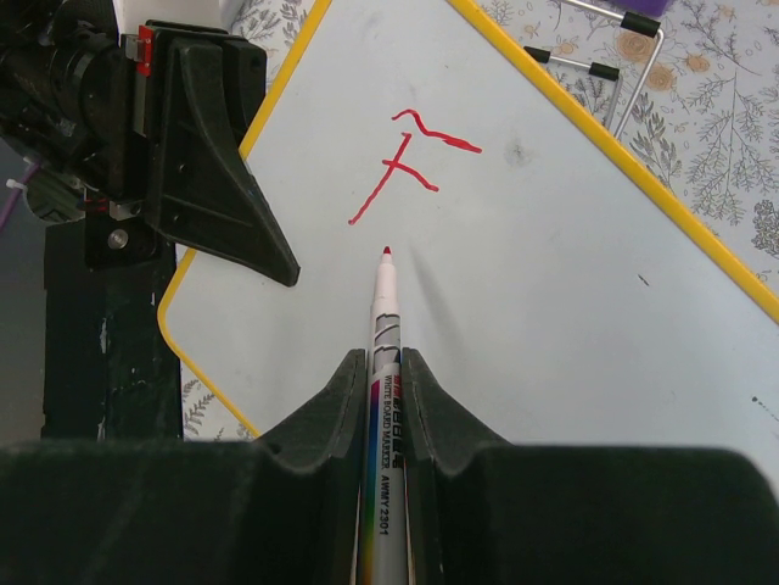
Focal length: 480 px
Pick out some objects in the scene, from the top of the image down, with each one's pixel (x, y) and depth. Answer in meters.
purple object: [15, 194]; 0.466 m
whiteboard with yellow edge: [550, 284]; 0.201 m

